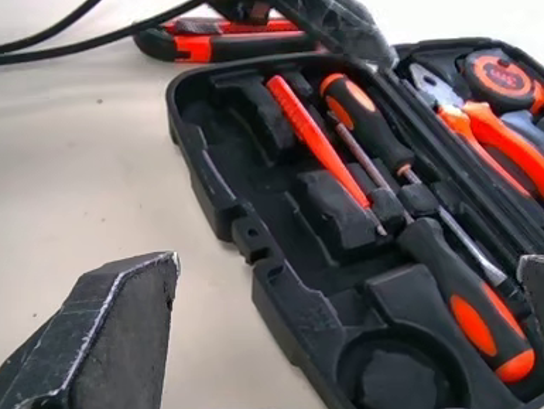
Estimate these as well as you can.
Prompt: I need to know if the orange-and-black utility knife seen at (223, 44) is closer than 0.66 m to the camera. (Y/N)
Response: Y.

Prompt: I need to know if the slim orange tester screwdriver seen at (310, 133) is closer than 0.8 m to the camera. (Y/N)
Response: Y.

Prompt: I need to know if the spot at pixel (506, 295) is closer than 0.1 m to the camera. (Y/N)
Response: N.

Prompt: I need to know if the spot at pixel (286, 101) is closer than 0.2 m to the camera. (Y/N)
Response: N.

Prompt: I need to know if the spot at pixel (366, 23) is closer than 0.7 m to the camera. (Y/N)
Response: Y.

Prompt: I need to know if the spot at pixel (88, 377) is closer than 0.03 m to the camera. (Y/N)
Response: N.

